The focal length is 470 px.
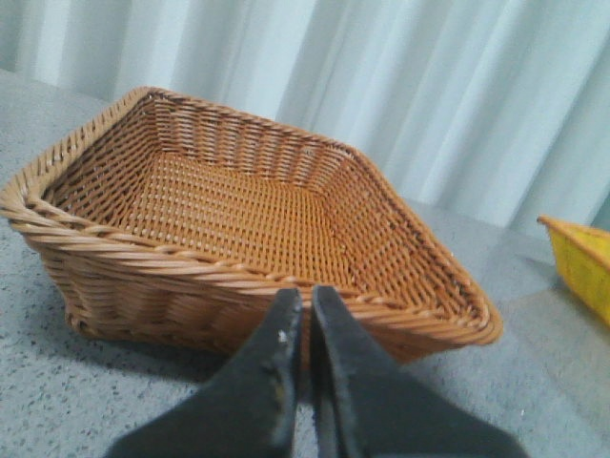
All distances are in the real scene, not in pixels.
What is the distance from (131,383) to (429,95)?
0.61m

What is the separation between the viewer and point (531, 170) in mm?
725

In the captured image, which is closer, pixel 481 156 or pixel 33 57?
pixel 33 57

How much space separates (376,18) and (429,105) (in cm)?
15.1

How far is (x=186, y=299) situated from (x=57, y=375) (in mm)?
62

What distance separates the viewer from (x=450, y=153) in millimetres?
701

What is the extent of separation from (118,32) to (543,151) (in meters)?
0.62

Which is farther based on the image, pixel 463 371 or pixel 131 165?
pixel 131 165

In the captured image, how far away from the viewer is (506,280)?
0.51 metres

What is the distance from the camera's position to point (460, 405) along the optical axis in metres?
0.28

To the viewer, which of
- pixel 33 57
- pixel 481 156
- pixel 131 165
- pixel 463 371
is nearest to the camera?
pixel 463 371

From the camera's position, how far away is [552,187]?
754mm

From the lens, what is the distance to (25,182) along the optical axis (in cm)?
19.7

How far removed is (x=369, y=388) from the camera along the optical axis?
6.8 cm

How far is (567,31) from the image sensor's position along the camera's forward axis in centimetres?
66.9

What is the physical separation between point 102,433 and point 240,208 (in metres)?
0.23

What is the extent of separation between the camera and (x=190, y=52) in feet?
2.03

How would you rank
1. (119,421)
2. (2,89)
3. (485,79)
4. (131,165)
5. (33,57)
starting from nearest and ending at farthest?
(119,421) → (131,165) → (2,89) → (33,57) → (485,79)

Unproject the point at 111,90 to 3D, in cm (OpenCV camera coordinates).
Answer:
(-26.2, -16.2, 64.0)

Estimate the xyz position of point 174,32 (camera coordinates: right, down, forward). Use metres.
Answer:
(-0.167, -0.226, 0.605)

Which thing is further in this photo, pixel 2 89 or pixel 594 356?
pixel 2 89

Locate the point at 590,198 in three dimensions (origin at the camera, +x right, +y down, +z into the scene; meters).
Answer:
(0.458, -0.018, 0.763)

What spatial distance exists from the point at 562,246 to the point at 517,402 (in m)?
0.29
